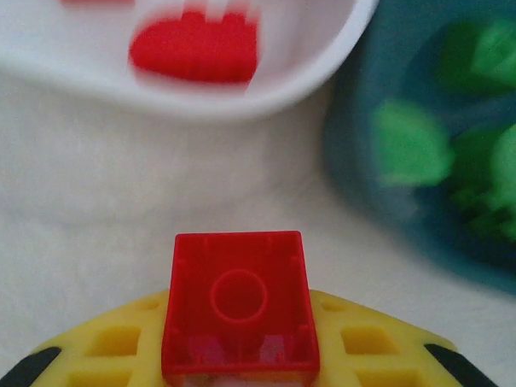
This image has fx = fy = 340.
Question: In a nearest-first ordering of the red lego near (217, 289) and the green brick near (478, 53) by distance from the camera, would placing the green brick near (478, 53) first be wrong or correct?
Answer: Wrong

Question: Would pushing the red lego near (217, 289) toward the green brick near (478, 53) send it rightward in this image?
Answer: Yes

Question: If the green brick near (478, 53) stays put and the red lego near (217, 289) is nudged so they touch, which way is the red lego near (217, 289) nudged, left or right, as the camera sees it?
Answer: Right

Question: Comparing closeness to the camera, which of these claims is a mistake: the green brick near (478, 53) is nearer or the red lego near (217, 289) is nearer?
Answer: The green brick is nearer

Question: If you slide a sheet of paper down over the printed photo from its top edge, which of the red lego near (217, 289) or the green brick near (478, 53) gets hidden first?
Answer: The green brick

